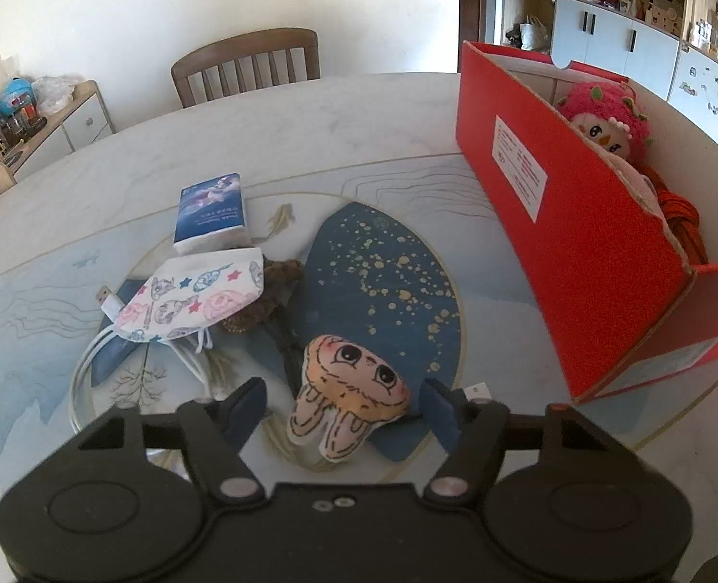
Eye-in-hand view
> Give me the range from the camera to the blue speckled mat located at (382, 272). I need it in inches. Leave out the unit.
8.3
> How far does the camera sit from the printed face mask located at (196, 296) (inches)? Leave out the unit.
6.7
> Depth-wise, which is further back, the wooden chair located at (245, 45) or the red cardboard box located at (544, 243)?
wooden chair
